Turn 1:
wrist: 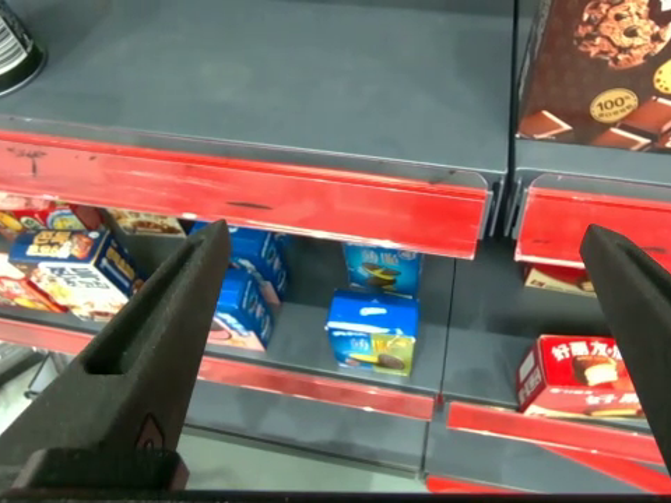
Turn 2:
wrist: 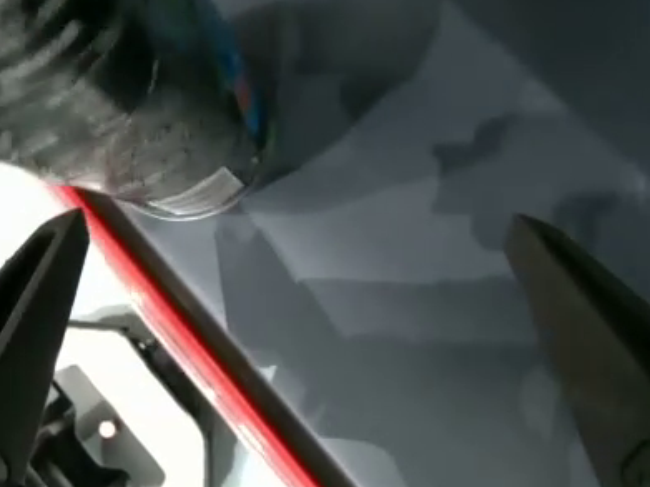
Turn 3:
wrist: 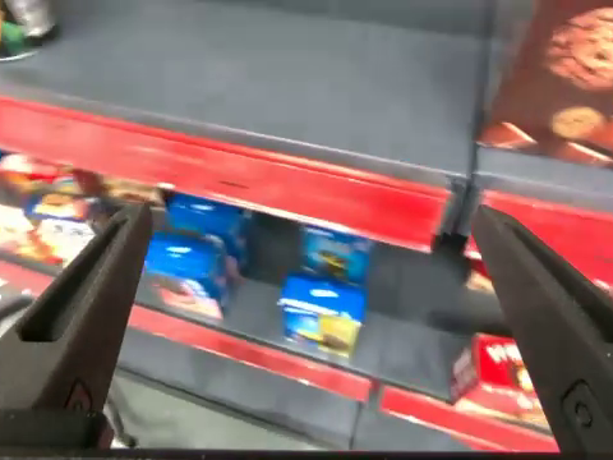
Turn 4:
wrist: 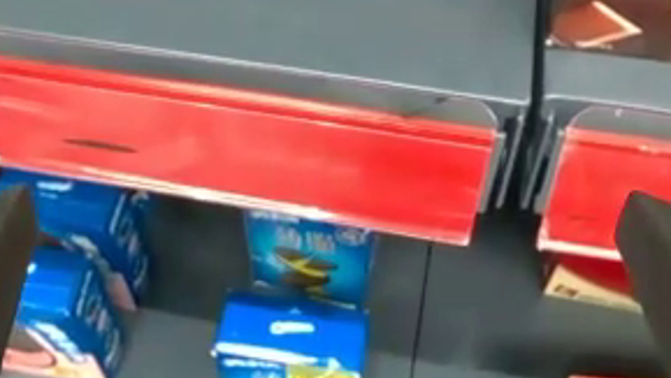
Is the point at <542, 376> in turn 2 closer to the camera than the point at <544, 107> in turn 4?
yes
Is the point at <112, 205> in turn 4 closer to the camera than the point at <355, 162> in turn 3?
no
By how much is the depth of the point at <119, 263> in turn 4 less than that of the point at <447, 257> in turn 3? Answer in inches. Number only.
4.6
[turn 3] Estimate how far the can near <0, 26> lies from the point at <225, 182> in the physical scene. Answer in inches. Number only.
8.0
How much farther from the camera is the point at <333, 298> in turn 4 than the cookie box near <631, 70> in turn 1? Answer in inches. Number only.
18.4
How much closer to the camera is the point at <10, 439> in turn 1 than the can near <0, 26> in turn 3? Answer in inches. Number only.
8.7
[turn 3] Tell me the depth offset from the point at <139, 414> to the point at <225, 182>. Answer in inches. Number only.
-28.5
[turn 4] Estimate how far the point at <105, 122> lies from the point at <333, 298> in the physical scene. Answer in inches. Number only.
16.9
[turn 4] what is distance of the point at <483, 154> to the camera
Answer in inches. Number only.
10.2
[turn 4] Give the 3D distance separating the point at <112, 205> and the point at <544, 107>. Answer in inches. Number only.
14.9
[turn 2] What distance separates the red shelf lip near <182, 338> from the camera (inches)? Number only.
7.9
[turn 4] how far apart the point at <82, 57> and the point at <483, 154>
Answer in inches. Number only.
5.5
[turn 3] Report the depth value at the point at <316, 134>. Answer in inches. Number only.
10.6
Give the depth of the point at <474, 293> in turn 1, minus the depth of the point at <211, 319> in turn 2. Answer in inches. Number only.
17.8
